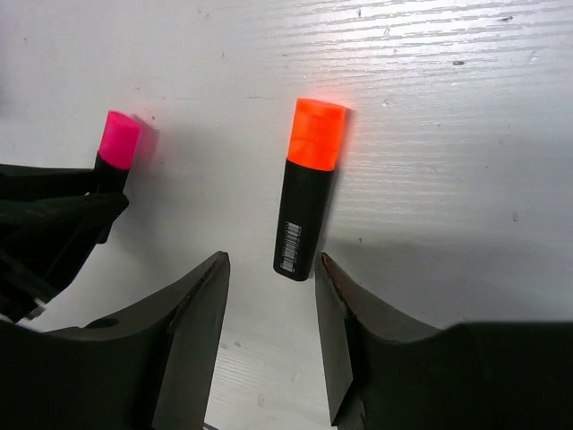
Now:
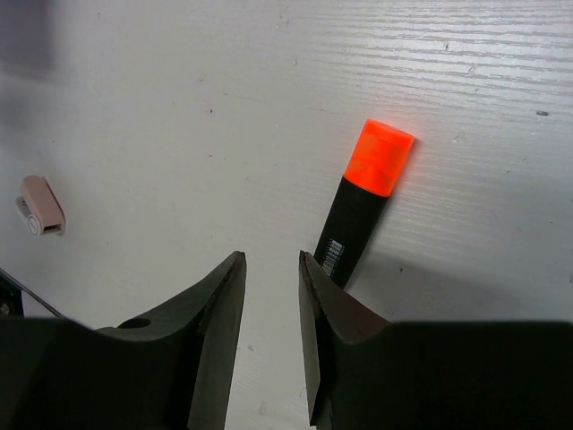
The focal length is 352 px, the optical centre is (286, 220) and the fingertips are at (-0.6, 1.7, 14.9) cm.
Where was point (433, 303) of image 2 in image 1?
[396, 266]
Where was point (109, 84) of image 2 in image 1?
[51, 109]
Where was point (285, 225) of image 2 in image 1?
[242, 217]
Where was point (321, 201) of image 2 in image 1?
[271, 187]
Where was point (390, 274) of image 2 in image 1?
[352, 246]
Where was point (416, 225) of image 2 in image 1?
[366, 193]
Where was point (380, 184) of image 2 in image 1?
[323, 160]
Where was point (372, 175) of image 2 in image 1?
[314, 152]
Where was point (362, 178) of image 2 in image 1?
[305, 157]
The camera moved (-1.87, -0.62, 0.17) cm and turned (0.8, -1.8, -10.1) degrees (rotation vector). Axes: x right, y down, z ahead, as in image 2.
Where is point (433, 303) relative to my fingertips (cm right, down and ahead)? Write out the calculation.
In image 1: (396, 266)
Lens distortion: small
Corrected for the turn = (396, 266) rotated by (-0.8, 1.8, 10.1) degrees = (398, 291)
Parallax in x = 398 - 433 = -35 px
Pixels from centre = 398 - 286 = 112 px
Depth = (focal length × move right - pixels from centre × move ahead) / parallax = (352 × (-1.87) - 112 × 0.17) / (-35) = (-658.24 - 19.04) / (-35) = -677.28 / (-35) = 19.4 cm
Right of the camera = (x - centre x) × depth / focal length = (433 - 286) × 19.4 / 352 = 8.1 cm
Down from the camera = (y - centre y) × depth / focal length = (303 - 220) × 19.4 / 352 = 4.6 cm
From the fingertips = (right, down, depth) - fingertips = (8.1, 4.6, 19.4) - (-0.6, 1.7, 14.9) = (8.7, 2.9, 4.5) cm
Between the fingers? no
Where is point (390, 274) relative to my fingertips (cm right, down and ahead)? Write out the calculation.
In image 1: (352, 246)
Lens distortion: small
Corrected for the turn = (352, 246) rotated by (-0.8, 1.8, 10.1) degrees = (357, 263)
Parallax in x = 357 - 390 = -33 px
Pixels from centre = 357 - 286 = 71 px
Depth = (focal length × move right - pixels from centre × move ahead) / parallax = (352 × (-1.87) - 71 × 0.17) / (-33) = (-658.24 - 12.07) / (-33) = -670.31 / (-33) = 20.3 cm
Right of the camera = (x - centre x) × depth / focal length = (390 - 286) × 20.3 / 352 = 6.0 cm
Down from the camera = (y - centre y) × depth / focal length = (274 - 220) × 20.3 / 352 = 3.1 cm
From the fingertips = (right, down, depth) - fingertips = (6.0, 3.1, 20.3) - (-0.6, 1.7, 14.9) = (6.6, 1.4, 5.4) cm
Between the fingers? no
